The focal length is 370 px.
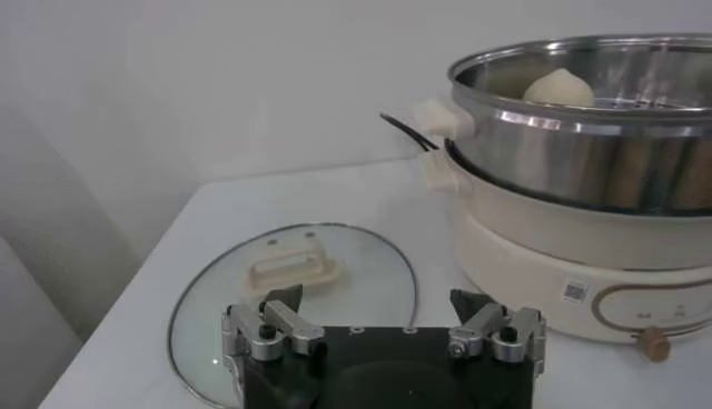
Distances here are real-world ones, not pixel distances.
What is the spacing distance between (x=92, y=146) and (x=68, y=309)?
0.45 metres

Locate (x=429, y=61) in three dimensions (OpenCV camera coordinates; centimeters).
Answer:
(11.9, -24.0, 60.4)

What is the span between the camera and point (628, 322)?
295 mm

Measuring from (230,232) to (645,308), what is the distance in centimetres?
49.7

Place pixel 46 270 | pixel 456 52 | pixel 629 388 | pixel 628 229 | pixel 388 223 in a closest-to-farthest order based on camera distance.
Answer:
1. pixel 628 229
2. pixel 629 388
3. pixel 388 223
4. pixel 456 52
5. pixel 46 270

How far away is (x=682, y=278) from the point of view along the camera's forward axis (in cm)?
27.3

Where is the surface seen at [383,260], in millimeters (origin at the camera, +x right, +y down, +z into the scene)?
(31, 67, 456)

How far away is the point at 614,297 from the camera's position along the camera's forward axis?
0.29 m

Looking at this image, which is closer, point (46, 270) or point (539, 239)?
point (539, 239)

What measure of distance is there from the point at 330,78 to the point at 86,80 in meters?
0.41

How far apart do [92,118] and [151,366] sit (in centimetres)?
48.7

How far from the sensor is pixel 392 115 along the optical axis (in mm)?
649

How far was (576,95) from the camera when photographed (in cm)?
38.8

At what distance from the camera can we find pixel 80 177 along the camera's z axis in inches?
27.00

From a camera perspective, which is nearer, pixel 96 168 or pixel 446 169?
pixel 446 169

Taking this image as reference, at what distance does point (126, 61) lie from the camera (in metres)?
0.59

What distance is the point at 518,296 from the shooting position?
336 mm

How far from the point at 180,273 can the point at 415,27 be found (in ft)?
1.66

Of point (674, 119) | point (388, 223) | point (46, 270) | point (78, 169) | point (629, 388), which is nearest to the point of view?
point (674, 119)

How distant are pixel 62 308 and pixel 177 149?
1.739ft

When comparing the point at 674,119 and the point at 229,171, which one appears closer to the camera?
the point at 674,119

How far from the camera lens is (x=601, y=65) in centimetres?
42.1

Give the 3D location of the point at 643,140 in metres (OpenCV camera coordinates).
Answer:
(0.178, -0.041, 0.226)
